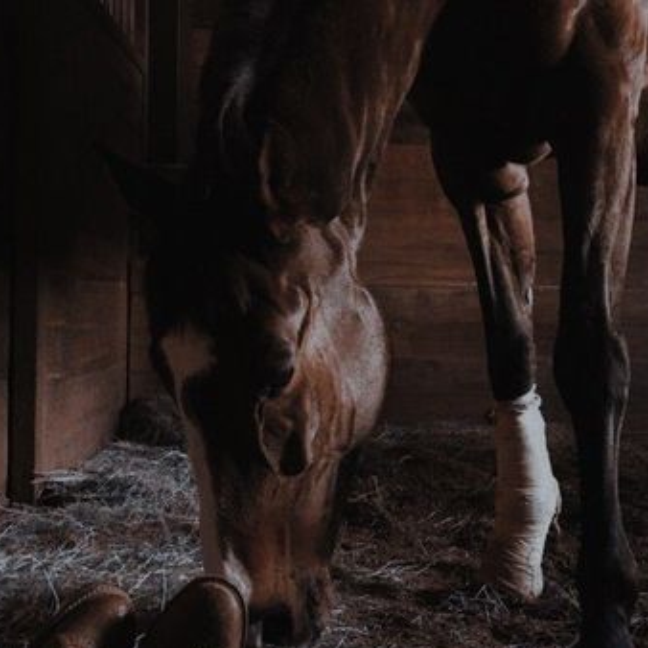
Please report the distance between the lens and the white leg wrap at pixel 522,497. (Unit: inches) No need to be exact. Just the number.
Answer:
87
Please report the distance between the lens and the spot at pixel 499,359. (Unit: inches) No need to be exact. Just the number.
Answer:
89
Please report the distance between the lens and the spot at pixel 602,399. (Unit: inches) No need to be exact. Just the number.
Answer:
70
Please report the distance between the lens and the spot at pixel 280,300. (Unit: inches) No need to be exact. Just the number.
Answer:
67
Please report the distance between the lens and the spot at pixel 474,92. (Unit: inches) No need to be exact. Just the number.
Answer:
76
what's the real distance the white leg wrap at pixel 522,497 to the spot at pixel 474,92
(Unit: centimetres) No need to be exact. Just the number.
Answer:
57
